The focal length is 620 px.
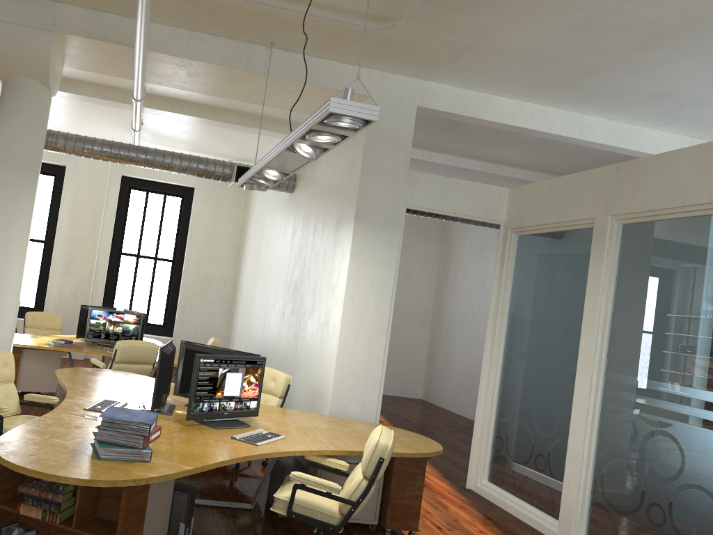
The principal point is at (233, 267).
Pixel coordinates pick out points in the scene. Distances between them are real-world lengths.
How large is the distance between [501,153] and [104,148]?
5918mm

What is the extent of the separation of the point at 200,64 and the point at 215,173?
2867mm

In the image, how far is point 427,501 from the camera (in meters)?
6.21

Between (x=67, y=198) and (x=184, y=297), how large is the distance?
3218mm

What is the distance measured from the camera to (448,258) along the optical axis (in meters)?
13.9

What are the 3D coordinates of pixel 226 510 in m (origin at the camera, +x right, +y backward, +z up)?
(-0.05, -5.13, -2.01)

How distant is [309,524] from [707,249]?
3.57 m

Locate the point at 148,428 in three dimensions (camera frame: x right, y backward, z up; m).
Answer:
(-0.50, -3.62, -0.94)

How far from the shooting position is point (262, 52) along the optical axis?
6568 millimetres

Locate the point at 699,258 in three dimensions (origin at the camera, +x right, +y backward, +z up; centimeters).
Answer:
(350, -464, 7)

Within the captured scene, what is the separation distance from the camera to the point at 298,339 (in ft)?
26.7

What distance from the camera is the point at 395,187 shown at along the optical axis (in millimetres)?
6796

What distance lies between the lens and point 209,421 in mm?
4863

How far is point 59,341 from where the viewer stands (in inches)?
330

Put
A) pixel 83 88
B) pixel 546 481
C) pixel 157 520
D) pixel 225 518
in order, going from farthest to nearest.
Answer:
pixel 83 88
pixel 546 481
pixel 225 518
pixel 157 520

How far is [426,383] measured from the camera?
46.1 ft

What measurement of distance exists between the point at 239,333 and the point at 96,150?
15.8ft

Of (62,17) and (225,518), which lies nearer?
(225,518)

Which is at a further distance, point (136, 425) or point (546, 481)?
point (546, 481)

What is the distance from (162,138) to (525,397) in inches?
302

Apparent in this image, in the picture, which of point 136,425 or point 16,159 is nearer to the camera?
point 136,425

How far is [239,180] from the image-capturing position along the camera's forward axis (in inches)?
248

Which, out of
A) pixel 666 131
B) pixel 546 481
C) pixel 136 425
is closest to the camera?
pixel 136 425
